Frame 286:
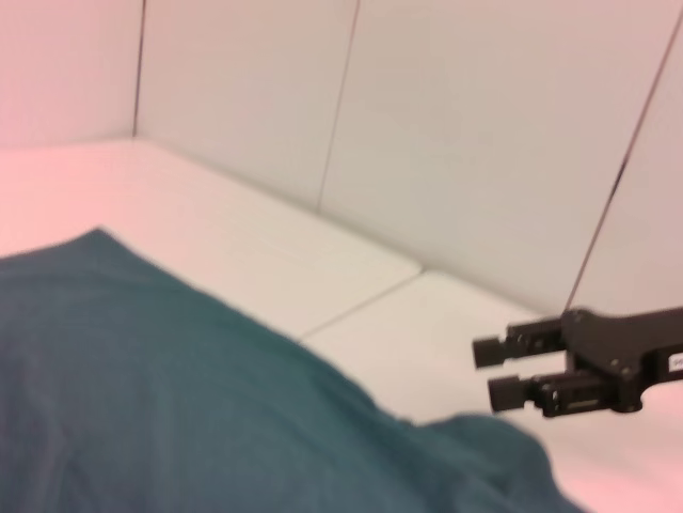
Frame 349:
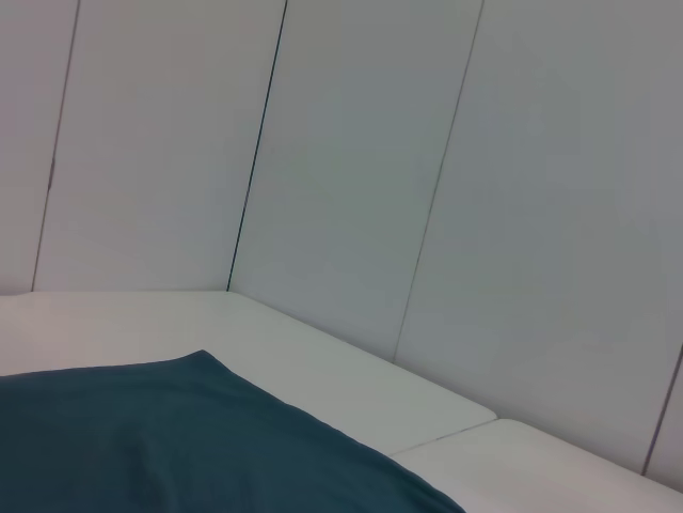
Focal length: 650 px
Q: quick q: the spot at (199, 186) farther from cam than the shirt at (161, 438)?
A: yes
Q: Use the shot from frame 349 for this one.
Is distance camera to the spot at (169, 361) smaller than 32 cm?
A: no
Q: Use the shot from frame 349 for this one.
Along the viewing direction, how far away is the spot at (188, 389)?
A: 71.8 cm
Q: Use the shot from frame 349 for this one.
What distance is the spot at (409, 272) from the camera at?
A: 102.3 cm
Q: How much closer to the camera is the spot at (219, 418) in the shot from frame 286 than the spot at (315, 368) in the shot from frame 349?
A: 39.2 cm
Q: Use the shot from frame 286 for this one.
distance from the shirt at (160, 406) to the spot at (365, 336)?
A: 23.7 cm
